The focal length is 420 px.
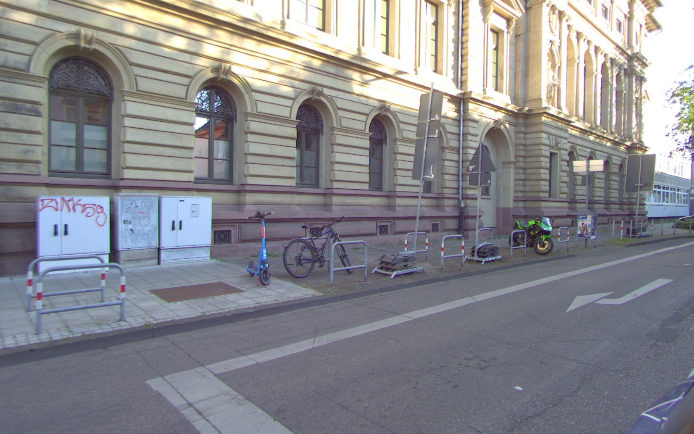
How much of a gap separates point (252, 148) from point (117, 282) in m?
4.93

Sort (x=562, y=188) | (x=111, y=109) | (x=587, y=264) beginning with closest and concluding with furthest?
1. (x=111, y=109)
2. (x=587, y=264)
3. (x=562, y=188)

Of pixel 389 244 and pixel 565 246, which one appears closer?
pixel 389 244

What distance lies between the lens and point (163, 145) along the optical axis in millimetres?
9103

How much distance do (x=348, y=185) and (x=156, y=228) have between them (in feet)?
20.6

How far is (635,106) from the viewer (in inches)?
1209

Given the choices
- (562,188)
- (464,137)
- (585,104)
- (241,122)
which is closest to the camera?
(241,122)

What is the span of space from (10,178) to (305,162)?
7.36 m

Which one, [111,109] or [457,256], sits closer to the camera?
[111,109]

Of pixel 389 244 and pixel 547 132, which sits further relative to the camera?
pixel 547 132

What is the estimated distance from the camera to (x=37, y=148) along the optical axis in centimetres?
745

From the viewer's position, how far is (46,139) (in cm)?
786

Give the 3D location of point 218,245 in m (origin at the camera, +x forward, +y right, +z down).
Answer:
(9.97, -3.12, 0.67)

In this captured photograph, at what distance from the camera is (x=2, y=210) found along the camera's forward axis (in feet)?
23.0

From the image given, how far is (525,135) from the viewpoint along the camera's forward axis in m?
20.3

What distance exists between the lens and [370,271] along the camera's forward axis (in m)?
8.80

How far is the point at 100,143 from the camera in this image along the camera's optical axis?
876 centimetres

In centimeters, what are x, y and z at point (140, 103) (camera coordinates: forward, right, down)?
(868, -445, -235)

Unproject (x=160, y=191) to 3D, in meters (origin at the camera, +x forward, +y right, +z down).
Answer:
(9.04, -4.17, -0.54)

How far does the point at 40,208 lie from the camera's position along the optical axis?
7040mm

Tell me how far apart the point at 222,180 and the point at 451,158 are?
9.86 metres

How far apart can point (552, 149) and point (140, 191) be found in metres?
19.7

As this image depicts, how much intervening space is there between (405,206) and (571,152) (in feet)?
45.9
